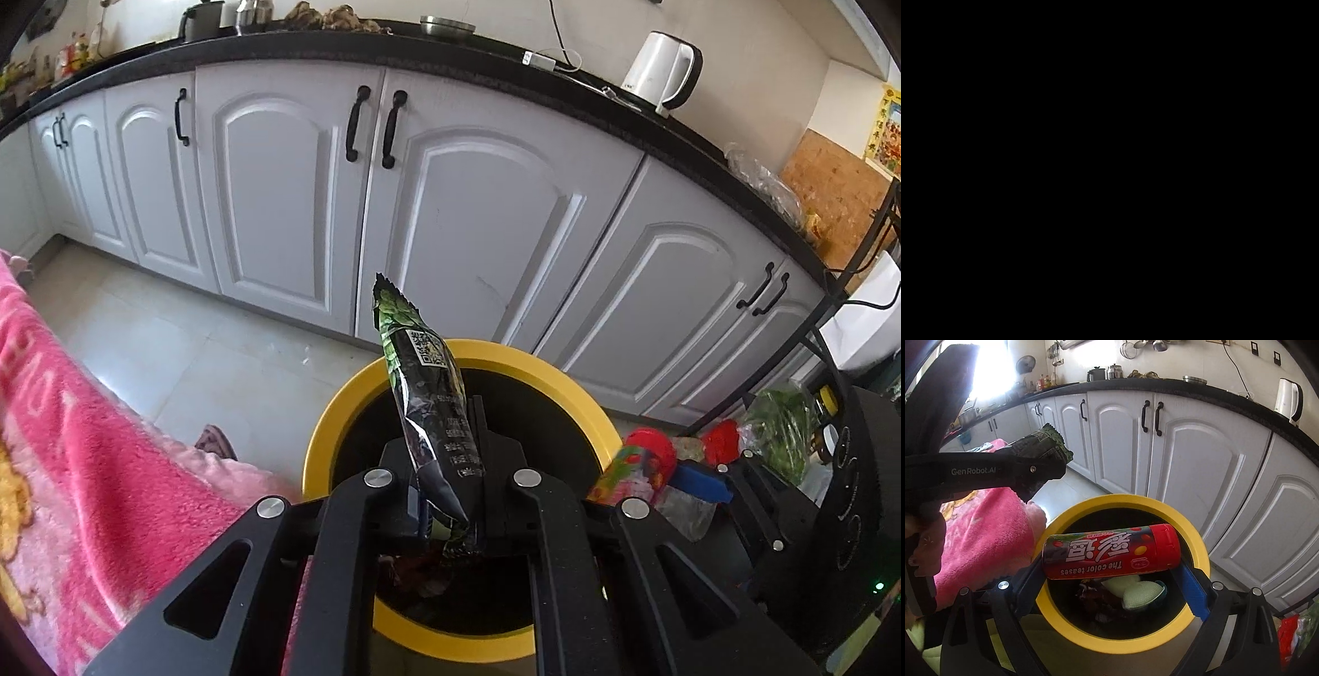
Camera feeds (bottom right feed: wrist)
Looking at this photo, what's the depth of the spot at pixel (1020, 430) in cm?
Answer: about 145.1 cm
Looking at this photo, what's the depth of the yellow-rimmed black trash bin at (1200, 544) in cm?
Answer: about 22.2 cm
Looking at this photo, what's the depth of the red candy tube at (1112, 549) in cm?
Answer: about 9.6 cm
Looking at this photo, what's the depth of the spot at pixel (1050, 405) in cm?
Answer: about 95.4 cm
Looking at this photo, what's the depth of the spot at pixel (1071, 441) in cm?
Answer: about 101.7 cm
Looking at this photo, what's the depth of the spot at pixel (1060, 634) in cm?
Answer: about 14.0 cm
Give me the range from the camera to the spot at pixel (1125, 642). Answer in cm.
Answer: about 13.6 cm
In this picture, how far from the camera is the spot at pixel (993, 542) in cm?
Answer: about 17.9 cm
